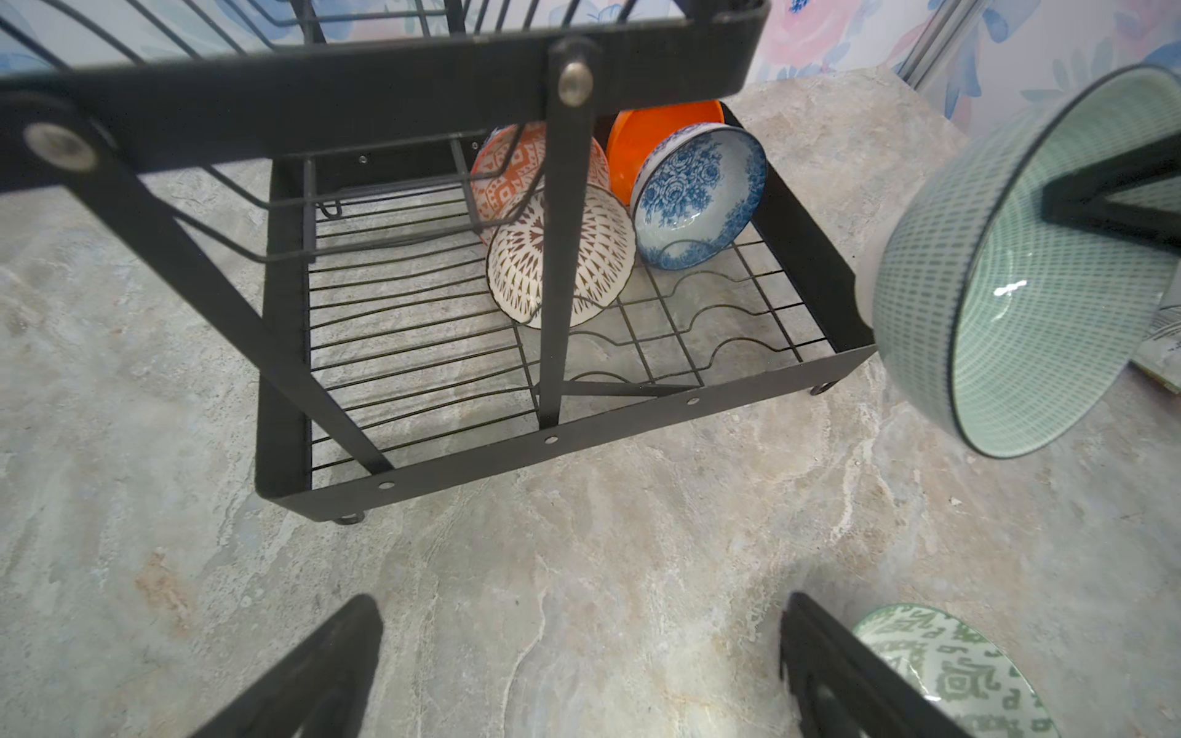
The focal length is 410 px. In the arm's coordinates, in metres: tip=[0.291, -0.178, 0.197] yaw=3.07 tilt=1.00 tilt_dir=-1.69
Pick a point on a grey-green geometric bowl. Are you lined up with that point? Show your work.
Grey-green geometric bowl: at (1015, 305)
Going straight down, the gripper lands at: (554, 632)
Gap right in the picture ~ 0.185 m
Gap up in the picture ~ 0.105 m
Picture right, in the arm's axes = (cos(yaw), sin(yaw)) = (cos(3.07), sin(3.07)) = (-0.997, 0.072)
Picture up, in the arm's axes = (-sin(yaw), cos(yaw)) = (-0.072, -0.997)
Move = gap right * picture right + gap up * picture up = 0.185 * (-0.997, 0.072) + 0.105 * (-0.072, -0.997) = (-0.192, -0.091) m
Target = tip + move = (0.291, -0.178) + (-0.192, -0.091) = (0.099, -0.269) m
Distance to move = sqrt((-0.192)**2 + (-0.091)**2) = 0.212 m
Lined up (within 0.02 m)? 0.212 >= 0.02, so no
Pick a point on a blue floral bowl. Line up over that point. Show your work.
Blue floral bowl: at (703, 175)
Going straight down, the gripper lands at: (554, 632)
Gap right in the picture ~ 0.125 m
Gap up in the picture ~ 0.330 m
Picture right, in the arm's axes = (cos(yaw), sin(yaw)) = (cos(3.07), sin(3.07)) = (-0.997, 0.072)
Picture up, in the arm's axes = (-sin(yaw), cos(yaw)) = (-0.072, -0.997)
Move = gap right * picture right + gap up * picture up = 0.125 * (-0.997, 0.072) + 0.330 * (-0.072, -0.997) = (-0.148, -0.320) m
Target = tip + move = (0.291, -0.178) + (-0.148, -0.320) = (0.143, -0.498) m
Distance to move = sqrt((-0.148)**2 + (-0.320)**2) = 0.353 m
Lined up before the move (within 0.02 m)? 0.353 >= 0.02, so no
